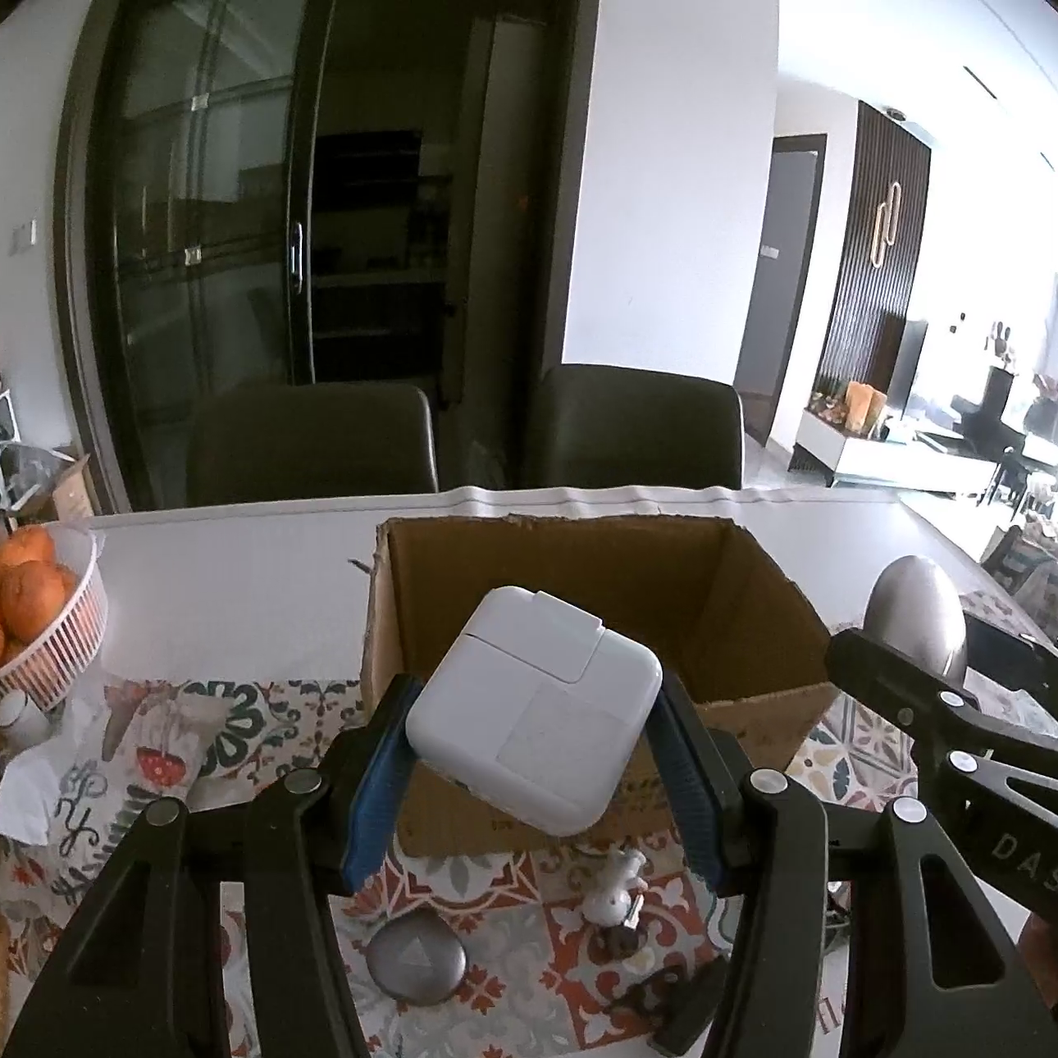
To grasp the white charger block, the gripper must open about 4.2 cm.
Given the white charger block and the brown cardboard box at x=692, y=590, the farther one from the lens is the brown cardboard box.
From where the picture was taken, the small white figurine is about 23.0 cm away.
